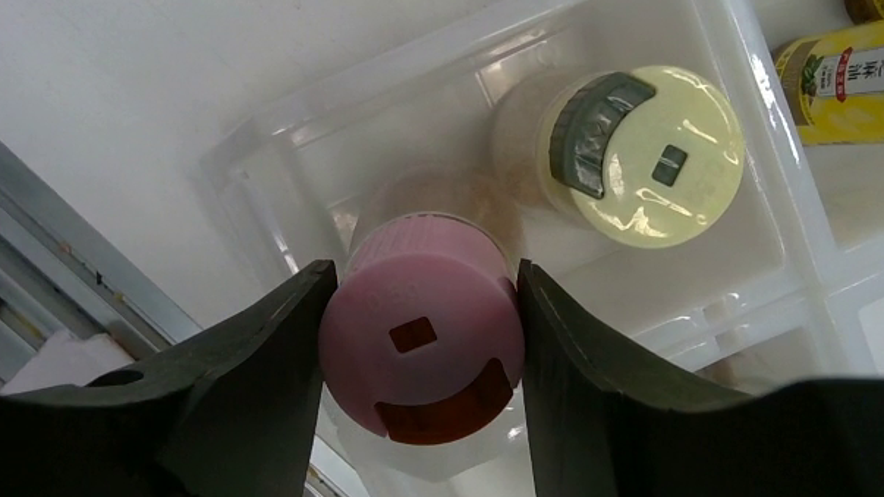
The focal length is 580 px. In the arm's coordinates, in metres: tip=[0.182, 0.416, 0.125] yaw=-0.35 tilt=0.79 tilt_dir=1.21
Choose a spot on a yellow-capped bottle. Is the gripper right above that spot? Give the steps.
Yellow-capped bottle: pixel (648, 154)
Going straight down, the gripper lands at: (426, 277)
Error right in the image ≈ 0.055 m
Error up in the image ≈ 0.033 m
Image right, in the arm's axes = (cos(yaw), sin(yaw)) = (cos(-0.35), sin(-0.35)) = (0.939, -0.343)
Image up, in the arm's axes = (-sin(yaw), cos(yaw)) = (0.343, 0.939)
Move = error right × image right + error up × image up = 0.055 × (0.939, -0.343) + 0.033 × (0.343, 0.939) = (0.063, 0.012) m
Target = tip + move = (0.182, 0.416) + (0.063, 0.012) = (0.245, 0.428) m
Length of the move = √(0.063² + 0.012²) = 0.064 m
Lined up (within 0.02 m)? 0.064 ≥ 0.02, so no
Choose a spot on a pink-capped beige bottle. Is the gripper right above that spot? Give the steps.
Pink-capped beige bottle: pixel (422, 359)
Going straight down, the gripper lands at: (426, 277)
Error right in the image ≈ -0.001 m
Error up in the image ≈ -0.013 m
Image right, in the arm's axes = (cos(yaw), sin(yaw)) = (cos(-0.35), sin(-0.35)) = (0.939, -0.343)
Image up, in the arm's axes = (-sin(yaw), cos(yaw)) = (0.343, 0.939)
Move = error right × image right + error up × image up = -0.001 × (0.939, -0.343) + (-0.013) × (0.343, 0.939) = (-0.005, -0.012) m
Target = tip + move = (0.182, 0.416) + (-0.005, -0.012) = (0.177, 0.404) m
Length of the move = √((-0.005)² + (-0.012)²) = 0.013 m
Lined up (within 0.02 m)? 0.013 < 0.02, so yes
